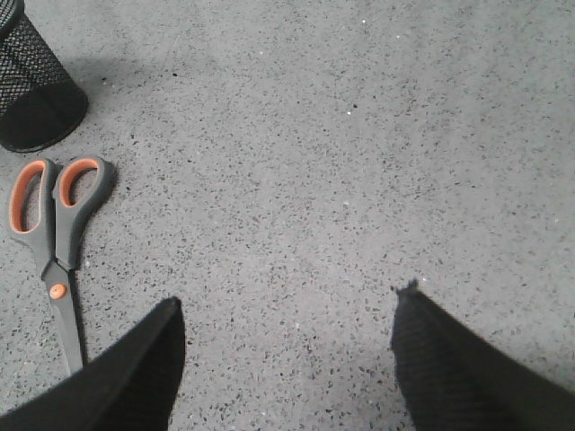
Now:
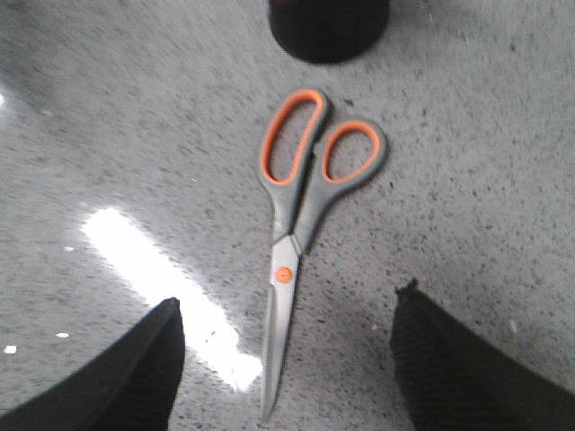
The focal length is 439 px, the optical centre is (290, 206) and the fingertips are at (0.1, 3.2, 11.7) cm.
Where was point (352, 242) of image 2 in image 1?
[113, 240]
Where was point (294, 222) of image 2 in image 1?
[54, 250]
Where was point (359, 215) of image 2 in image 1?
[111, 220]
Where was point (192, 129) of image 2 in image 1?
out of view
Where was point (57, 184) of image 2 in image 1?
out of view
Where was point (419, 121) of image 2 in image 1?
[131, 143]
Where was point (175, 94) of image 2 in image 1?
out of view
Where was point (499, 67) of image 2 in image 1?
[171, 88]
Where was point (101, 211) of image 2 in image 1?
out of view
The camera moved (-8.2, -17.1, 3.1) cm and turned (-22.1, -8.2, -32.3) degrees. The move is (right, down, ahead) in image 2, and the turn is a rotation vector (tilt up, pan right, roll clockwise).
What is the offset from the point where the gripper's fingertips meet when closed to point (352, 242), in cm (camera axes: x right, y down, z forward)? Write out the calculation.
In image 1: (113, 240)
Lens distortion: small
Without the rotation = (113, 240) rotated by (22.1, 8.2, 32.3) degrees = (226, -12)
Parallax in y = -12 - 242 = -254 px
Pixels from centre = -12 - 206 = -218 px
Depth = (focal length * move down - pixels from centre * move ahead) / parallax = (439 * (-17.1) - (-218) * 3.1) / (-254) = (-7506.9 - (-675.8)) / (-254) = -6831.1 / (-254) = 26.9 cm
Right of the camera = (x - centre x) * depth / focal length = (352 - 290) * 26.9 / 439 = 3.8 cm
Down from the camera = (y - centre y) * depth / focal length = (242 - 206) * 26.9 / 439 = 2.2 cm
Offset = (right, down, depth) - fingertips = (3.8, 2.2, 26.9) - (0.1, 3.2, 11.7) = (3.7, -1.0, 15.2) cm
Between the fingers? no
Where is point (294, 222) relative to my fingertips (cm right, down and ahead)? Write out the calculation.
In image 1: (54, 250)
Lens distortion: small
Without the rotation = (54, 250) rotated by (22.1, 8.2, 32.3) degrees = (171, -34)
Parallax in y = -34 - 222 = -256 px
Pixels from centre = -34 - 206 = -240 px
Depth = (focal length * move down - pixels from centre * move ahead) / parallax = (439 * (-17.1) - (-240) * 3.1) / (-256) = (-7506.9 - (-744)) / (-256) = -6762.9 / (-256) = 26.4 cm
Right of the camera = (x - centre x) * depth / focal length = (294 - 290) * 26.4 / 439 = 0.2 cm
Down from the camera = (y - centre y) * depth / focal length = (222 - 206) * 26.4 / 439 = 1.0 cm
Offset = (right, down, depth) - fingertips = (0.2, 1.0, 26.4) - (0.1, 3.2, 11.7) = (0.1, -2.2, 14.7) cm
Between the fingers? no
